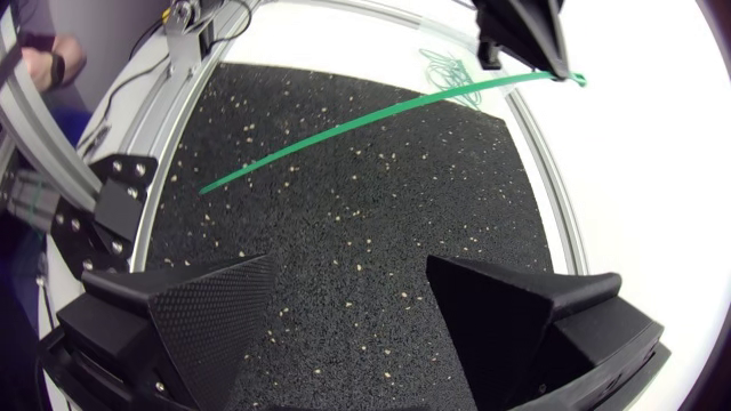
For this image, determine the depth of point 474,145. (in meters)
~0.421 m
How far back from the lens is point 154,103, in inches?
~10.4 in
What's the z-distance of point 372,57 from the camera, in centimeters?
~49.1 cm
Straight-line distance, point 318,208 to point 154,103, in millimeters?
~276 mm
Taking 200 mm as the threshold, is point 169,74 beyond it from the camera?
Yep
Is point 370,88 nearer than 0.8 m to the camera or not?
Yep
